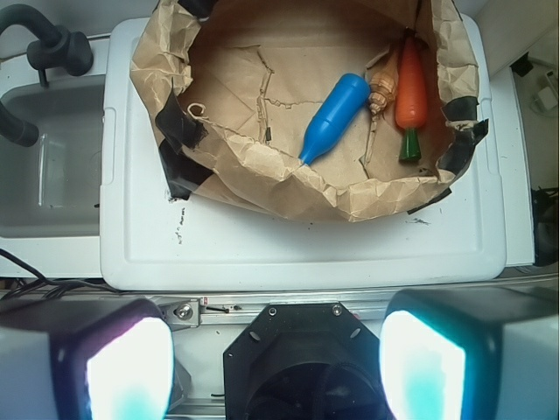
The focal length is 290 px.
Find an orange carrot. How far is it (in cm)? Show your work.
Position in the image: (411, 87)
Edges: (395, 99), (426, 99)
Size in pixels = 426 - 395 = 31 px
Real size: about 2.8 cm
Distance from the camera = focal length * real size / size in pixels = 290 * 2.8 / 31 = 26.2 cm
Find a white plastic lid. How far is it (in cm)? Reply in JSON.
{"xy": [297, 249], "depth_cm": 27.8}
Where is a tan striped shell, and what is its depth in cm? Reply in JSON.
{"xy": [382, 86], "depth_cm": 26.6}
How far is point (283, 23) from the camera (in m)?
0.293
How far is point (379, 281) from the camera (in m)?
0.273
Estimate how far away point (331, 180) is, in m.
0.284
